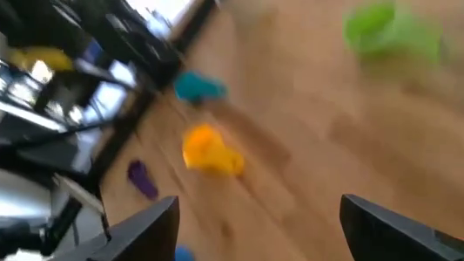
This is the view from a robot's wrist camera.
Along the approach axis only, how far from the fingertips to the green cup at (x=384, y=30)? 28.1cm
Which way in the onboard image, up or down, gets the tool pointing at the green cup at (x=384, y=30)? Up
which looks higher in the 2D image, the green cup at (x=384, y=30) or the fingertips The green cup at (x=384, y=30)
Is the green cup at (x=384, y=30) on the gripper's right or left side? Right
